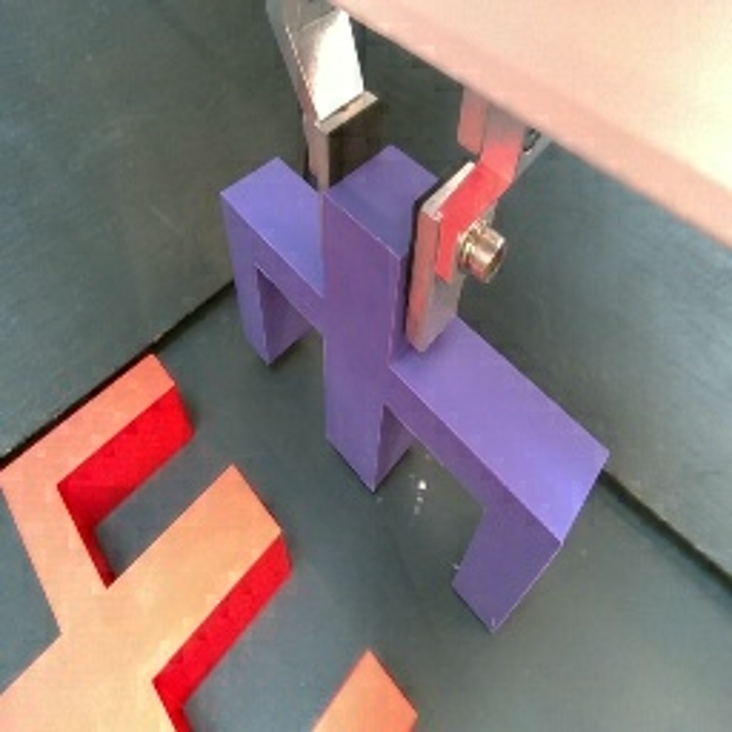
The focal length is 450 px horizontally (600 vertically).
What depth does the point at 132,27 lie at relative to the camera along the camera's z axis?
233 mm

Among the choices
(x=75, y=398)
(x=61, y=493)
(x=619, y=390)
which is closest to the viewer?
(x=61, y=493)

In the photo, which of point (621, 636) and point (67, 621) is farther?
point (621, 636)

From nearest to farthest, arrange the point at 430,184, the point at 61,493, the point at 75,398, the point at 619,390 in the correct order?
1. the point at 430,184
2. the point at 61,493
3. the point at 619,390
4. the point at 75,398

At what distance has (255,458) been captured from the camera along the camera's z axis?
0.212 meters

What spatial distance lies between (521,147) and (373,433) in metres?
0.100

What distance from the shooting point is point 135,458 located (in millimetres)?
195

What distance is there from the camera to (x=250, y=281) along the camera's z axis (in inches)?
7.91

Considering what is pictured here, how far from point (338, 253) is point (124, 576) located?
11.0cm

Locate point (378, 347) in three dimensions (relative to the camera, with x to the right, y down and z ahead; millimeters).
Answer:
(7, -5, 145)

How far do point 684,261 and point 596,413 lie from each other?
59 millimetres

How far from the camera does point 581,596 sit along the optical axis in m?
0.180

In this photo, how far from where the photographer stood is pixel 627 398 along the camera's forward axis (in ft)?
0.634

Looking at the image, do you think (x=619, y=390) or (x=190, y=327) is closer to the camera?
(x=619, y=390)

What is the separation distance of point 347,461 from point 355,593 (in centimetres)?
4.6

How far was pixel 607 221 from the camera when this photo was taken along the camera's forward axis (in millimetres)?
202

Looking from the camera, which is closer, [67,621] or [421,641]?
[67,621]

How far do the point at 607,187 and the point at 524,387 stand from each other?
107 millimetres

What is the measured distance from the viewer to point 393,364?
0.146 meters

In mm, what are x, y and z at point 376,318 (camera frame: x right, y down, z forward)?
(6, -12, 139)

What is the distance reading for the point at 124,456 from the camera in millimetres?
189

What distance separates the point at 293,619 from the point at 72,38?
23.1 cm

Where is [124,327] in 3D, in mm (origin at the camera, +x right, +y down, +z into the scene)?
(-119, -16, 228)
